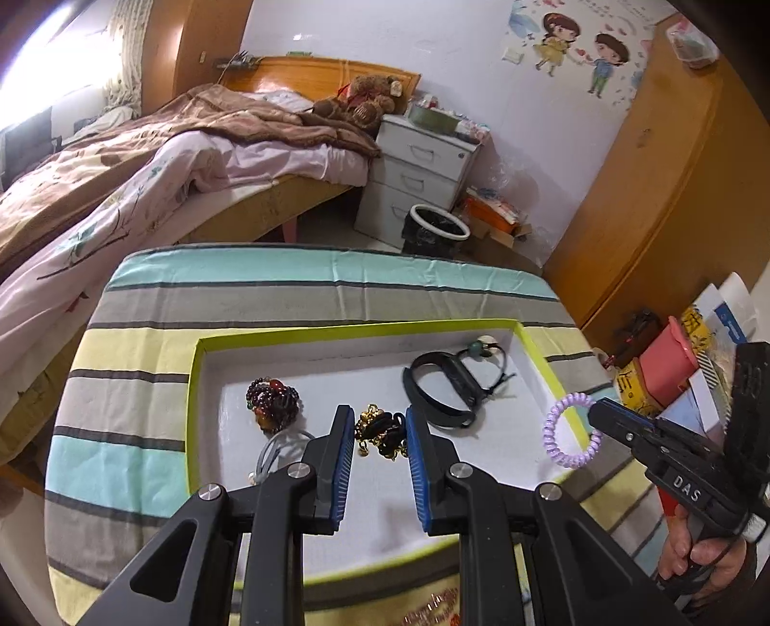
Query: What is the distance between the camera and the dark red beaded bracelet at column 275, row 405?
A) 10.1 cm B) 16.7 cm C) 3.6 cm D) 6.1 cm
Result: B) 16.7 cm
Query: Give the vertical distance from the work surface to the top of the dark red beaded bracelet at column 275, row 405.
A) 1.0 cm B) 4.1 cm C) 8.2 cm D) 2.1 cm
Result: D) 2.1 cm
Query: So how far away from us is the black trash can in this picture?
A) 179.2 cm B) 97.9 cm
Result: B) 97.9 cm
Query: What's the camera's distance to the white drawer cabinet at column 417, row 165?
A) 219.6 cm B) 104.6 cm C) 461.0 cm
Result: B) 104.6 cm
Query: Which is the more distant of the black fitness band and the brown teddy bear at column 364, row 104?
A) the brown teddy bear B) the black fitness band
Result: A) the brown teddy bear
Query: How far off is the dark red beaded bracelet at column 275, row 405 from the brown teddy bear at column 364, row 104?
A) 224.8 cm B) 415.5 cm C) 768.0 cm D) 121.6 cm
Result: D) 121.6 cm
